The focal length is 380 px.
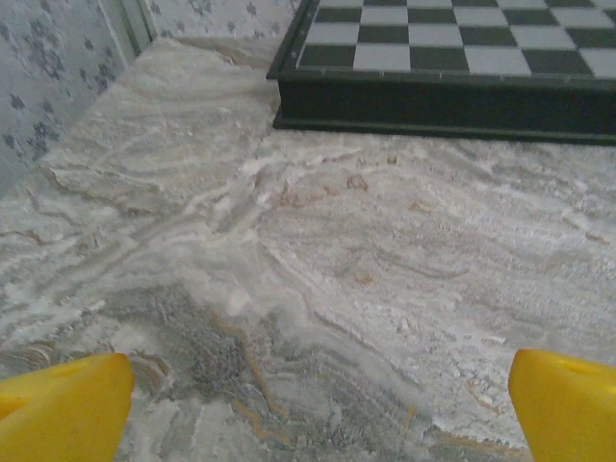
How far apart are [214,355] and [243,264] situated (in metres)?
0.053

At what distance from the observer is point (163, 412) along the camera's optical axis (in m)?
0.159

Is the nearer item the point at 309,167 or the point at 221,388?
the point at 221,388

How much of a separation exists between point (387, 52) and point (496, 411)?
0.243 meters

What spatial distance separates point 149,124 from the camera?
0.304m

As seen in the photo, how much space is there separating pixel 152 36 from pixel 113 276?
0.361 m

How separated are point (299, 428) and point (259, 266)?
85mm

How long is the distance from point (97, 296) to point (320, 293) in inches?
4.63

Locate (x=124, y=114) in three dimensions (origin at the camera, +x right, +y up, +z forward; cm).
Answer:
(-15.8, 9.9, 31.5)

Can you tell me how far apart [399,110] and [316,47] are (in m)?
0.084

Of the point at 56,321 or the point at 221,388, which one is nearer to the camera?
the point at 221,388

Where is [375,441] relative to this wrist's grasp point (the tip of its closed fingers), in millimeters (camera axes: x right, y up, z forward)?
(24, -48, 55)

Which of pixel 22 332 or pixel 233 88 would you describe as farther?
pixel 233 88

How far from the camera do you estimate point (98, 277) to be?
0.677ft

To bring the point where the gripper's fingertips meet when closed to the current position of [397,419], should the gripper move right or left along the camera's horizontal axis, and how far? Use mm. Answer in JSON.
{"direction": "right", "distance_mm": 33}

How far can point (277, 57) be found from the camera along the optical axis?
10.97 inches

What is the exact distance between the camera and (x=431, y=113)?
263 millimetres

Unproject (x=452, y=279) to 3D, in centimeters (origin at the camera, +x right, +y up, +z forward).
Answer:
(7.3, -2.5, 19.6)

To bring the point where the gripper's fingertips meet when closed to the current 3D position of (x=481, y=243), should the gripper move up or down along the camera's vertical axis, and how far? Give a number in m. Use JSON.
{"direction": "up", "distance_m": 0.029}

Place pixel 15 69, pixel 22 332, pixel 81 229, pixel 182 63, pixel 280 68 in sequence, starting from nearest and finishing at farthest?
pixel 22 332 < pixel 81 229 < pixel 280 68 < pixel 15 69 < pixel 182 63

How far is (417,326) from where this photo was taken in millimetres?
179

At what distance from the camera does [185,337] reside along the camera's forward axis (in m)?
0.181

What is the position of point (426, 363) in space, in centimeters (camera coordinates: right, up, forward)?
(5.1, -5.9, 16.8)

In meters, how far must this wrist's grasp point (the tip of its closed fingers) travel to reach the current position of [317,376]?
0.079

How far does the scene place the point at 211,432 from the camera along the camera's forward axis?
6.02 inches

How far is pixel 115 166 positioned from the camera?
27.1 cm

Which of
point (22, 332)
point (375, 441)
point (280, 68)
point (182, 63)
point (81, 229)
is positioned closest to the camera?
point (375, 441)
